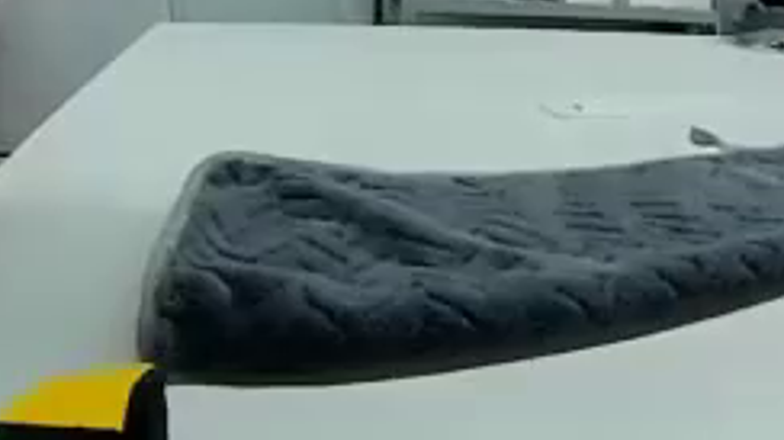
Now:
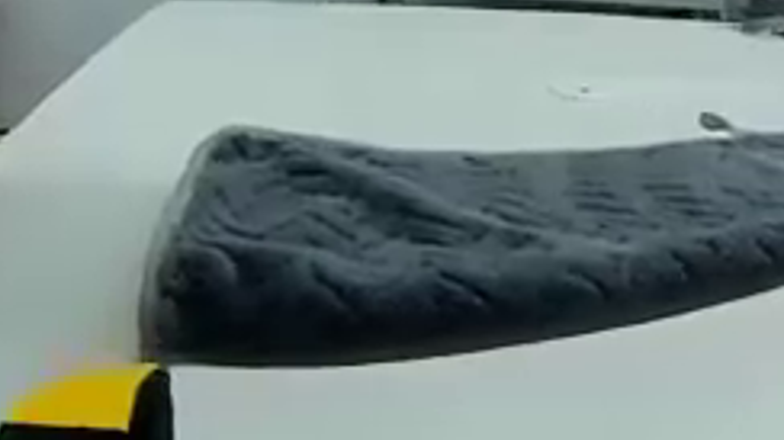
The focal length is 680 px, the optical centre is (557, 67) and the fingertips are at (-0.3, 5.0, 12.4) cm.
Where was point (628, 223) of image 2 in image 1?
[614, 242]
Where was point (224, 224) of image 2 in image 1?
[218, 248]
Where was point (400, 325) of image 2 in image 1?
[389, 346]
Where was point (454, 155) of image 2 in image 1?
[446, 177]
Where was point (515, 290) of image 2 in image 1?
[501, 311]
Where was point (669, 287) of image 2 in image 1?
[655, 305]
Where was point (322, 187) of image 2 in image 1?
[314, 211]
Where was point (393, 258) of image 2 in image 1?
[383, 280]
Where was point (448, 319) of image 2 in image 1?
[436, 339]
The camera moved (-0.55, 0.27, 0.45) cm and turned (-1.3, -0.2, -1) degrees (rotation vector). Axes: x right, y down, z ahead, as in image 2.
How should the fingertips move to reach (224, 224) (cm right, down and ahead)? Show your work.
Match in image 1: (218, 248)
Lens distortion: too large to triangulate
Depth by eye ≈ 23.7 cm
Right of the camera ≈ -13.0 cm
Down from the camera ≈ 6.1 cm
Offset = (right, down, depth) - fingertips = (-13.0, 6.1, 23.7) - (-0.3, 5.0, 12.4) = (-12.7, 1.1, 11.3) cm
Between the fingers? no
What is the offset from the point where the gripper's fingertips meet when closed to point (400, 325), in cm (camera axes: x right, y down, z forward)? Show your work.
Match in image 1: (389, 346)
Lens distortion: too large to triangulate
Depth by eye ≈ 21.5 cm
Right of the camera ≈ -5.4 cm
Down from the camera ≈ 8.8 cm
Offset = (right, down, depth) - fingertips = (-5.4, 8.8, 21.5) - (-0.3, 5.0, 12.4) = (-5.1, 3.8, 9.1) cm
Between the fingers? no
